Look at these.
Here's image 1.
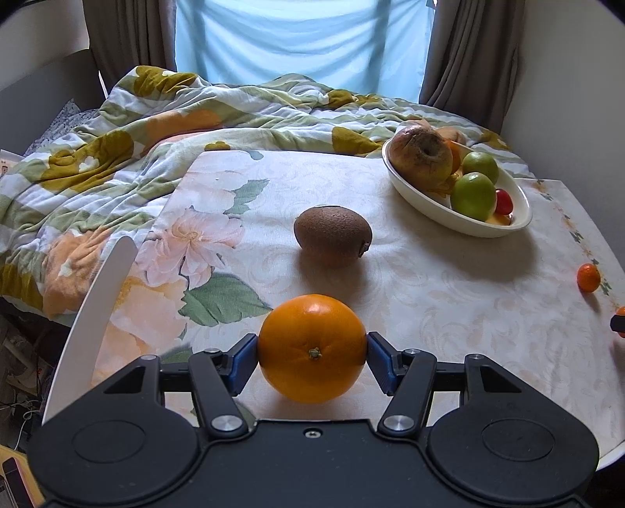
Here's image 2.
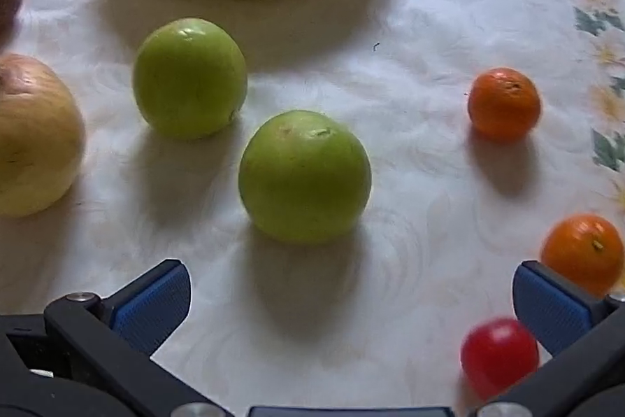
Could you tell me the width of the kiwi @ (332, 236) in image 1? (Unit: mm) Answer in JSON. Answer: {"estimate_mm": 59}
